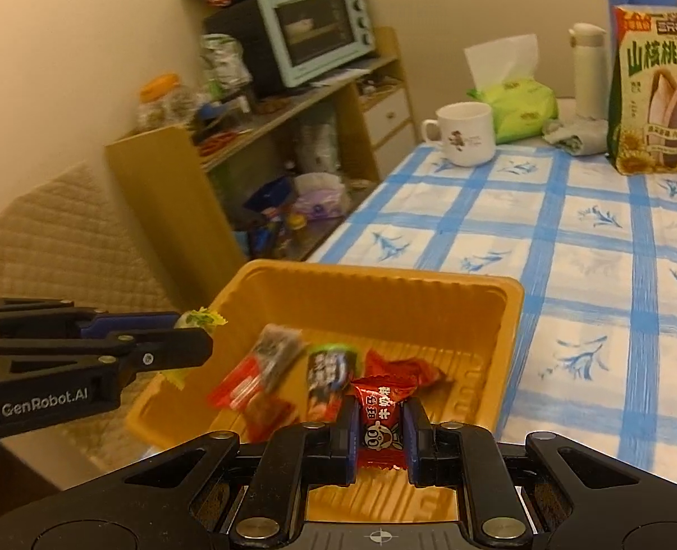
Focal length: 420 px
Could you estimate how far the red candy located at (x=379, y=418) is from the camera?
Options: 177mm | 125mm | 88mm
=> 125mm
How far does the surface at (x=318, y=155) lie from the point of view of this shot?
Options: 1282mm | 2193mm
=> 1282mm
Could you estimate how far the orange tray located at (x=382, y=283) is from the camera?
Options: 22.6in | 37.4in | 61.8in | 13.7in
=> 13.7in
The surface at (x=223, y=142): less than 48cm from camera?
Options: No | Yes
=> No
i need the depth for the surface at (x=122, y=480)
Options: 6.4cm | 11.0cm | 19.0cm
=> 6.4cm
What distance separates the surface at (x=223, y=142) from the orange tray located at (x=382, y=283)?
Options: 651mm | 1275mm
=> 651mm
